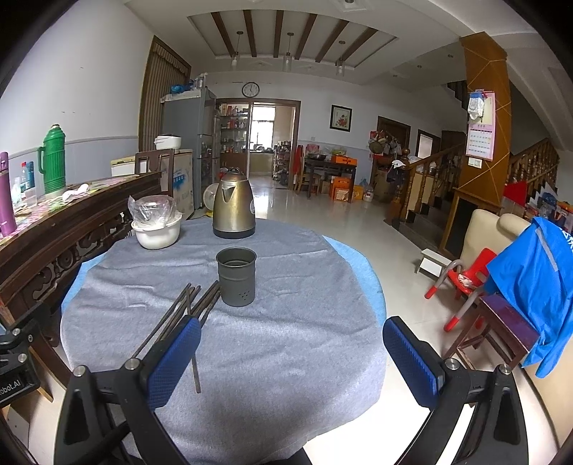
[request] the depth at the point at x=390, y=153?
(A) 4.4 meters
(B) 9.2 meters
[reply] A
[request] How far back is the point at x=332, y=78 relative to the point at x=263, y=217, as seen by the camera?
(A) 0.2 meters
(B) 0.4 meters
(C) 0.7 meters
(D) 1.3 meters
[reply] C
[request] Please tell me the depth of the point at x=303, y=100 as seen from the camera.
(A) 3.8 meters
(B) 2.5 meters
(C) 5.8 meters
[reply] A
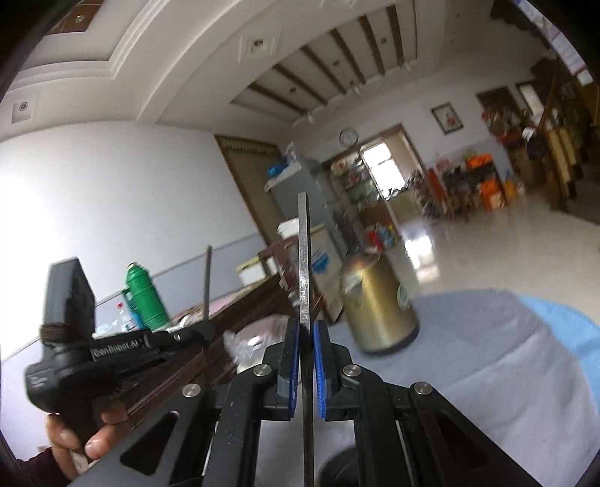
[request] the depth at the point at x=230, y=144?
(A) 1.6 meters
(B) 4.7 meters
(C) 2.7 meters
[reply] C
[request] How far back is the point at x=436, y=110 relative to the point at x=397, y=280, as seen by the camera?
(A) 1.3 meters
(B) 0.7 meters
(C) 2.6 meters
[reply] C
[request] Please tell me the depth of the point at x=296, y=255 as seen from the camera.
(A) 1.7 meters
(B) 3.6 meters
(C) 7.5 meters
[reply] A
